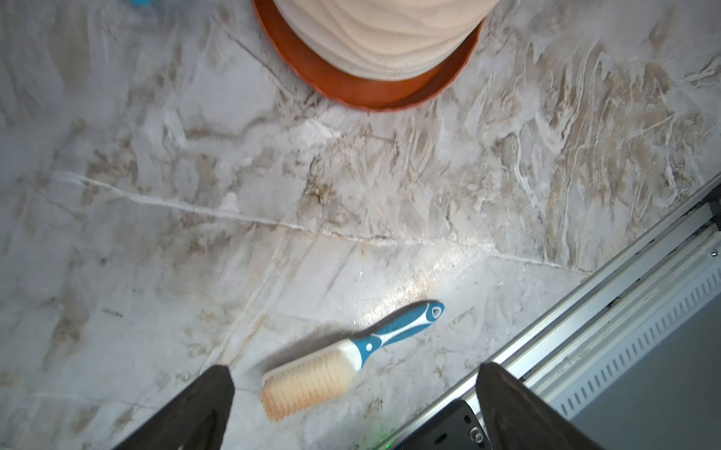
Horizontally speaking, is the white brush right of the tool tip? No
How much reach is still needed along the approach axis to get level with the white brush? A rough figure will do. 85 millimetres
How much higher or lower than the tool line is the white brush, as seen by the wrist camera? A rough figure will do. Down: 122 millimetres
